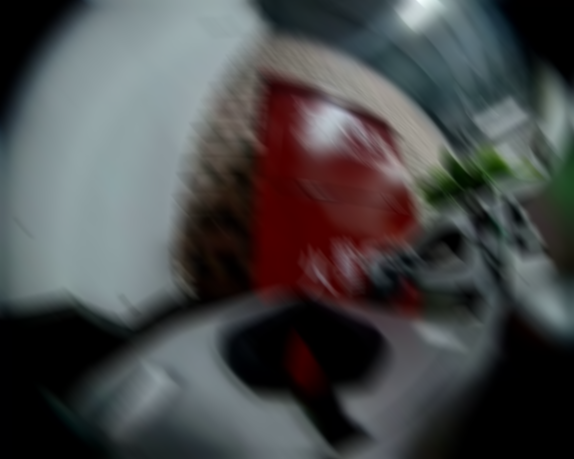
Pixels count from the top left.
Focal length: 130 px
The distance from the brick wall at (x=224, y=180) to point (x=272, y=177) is 9 inches.
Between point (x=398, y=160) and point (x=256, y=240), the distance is 14 inches.
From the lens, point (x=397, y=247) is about 5 inches away.
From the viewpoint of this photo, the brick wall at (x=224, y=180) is 13 inches away.
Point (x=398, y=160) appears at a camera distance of 10 inches.
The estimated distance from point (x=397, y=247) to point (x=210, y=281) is 15 inches.
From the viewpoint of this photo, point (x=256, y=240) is 6 inches away.
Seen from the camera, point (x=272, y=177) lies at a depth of 6 inches.
